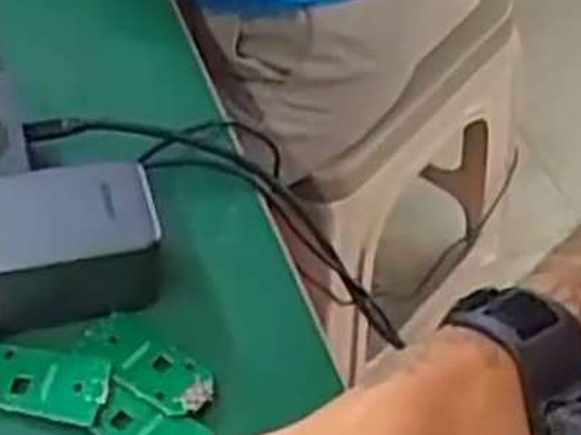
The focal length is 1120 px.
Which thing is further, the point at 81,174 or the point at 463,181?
the point at 463,181

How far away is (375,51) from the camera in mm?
839

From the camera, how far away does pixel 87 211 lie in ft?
1.63

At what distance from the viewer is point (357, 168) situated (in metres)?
0.93

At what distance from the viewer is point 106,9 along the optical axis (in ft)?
2.15

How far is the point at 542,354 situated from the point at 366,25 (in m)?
0.48

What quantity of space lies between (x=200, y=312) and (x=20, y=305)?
0.270ft

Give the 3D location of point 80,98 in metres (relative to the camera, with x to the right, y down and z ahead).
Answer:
(-0.123, -0.069, 0.649)

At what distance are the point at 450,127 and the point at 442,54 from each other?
0.07 meters

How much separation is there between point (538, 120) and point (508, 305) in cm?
121.9

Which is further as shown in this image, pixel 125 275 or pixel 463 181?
pixel 463 181

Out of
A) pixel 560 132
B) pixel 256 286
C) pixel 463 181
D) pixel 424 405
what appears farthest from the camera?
pixel 560 132

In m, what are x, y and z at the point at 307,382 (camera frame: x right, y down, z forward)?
(0.007, 0.073, 0.508)

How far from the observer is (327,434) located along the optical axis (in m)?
0.34

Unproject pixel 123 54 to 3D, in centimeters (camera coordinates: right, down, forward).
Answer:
(-9.9, -9.7, 65.8)

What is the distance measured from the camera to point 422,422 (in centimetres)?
34.6

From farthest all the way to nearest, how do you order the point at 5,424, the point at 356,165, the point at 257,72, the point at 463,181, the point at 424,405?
1. the point at 463,181
2. the point at 356,165
3. the point at 257,72
4. the point at 5,424
5. the point at 424,405

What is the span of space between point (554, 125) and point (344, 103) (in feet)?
2.62

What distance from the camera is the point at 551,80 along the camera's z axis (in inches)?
74.28

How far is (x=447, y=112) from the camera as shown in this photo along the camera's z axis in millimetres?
1013

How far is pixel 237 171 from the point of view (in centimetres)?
58.6

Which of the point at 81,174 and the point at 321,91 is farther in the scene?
the point at 321,91

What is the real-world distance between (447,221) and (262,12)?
0.74 m
